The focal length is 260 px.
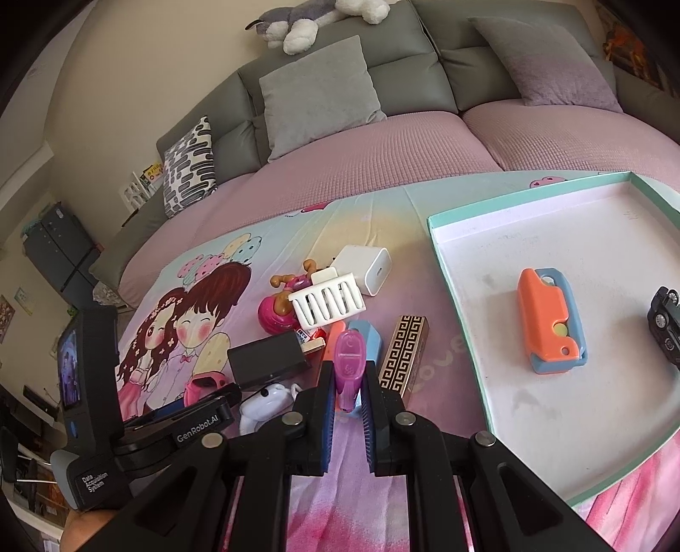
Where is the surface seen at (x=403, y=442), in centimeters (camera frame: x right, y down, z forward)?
(1.8, 4.3, 7.0)

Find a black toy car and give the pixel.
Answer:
(663,326)

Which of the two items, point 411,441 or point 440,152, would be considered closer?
point 411,441

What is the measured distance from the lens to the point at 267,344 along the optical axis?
0.165m

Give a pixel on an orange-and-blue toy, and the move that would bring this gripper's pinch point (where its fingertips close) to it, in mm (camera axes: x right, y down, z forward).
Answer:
(548, 318), offset (119, -26, -9)

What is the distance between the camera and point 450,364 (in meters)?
0.159

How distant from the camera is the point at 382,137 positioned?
0.501 m

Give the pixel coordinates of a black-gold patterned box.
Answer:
(403, 357)

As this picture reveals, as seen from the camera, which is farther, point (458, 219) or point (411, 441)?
point (458, 219)

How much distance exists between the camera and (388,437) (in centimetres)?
7.1

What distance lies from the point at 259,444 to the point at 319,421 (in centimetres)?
2.2

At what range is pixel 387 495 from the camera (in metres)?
0.120

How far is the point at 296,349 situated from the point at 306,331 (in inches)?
1.66

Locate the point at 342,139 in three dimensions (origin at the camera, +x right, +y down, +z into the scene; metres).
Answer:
(-0.005, -0.417, 0.588)

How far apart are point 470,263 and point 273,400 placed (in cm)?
18.7

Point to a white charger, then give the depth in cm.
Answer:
(366, 267), 21.5 cm

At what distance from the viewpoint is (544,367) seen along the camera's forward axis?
114 mm

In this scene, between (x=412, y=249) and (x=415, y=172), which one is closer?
(x=412, y=249)

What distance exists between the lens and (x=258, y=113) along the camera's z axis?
0.889 metres

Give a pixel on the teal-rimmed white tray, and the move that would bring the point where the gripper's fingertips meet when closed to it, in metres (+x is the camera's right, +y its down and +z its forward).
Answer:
(451, 263), offset (0.089, -0.067, 0.077)

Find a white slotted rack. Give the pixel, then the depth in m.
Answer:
(327, 299), 0.188 m

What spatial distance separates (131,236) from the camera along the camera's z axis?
1057 mm

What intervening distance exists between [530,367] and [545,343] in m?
0.023
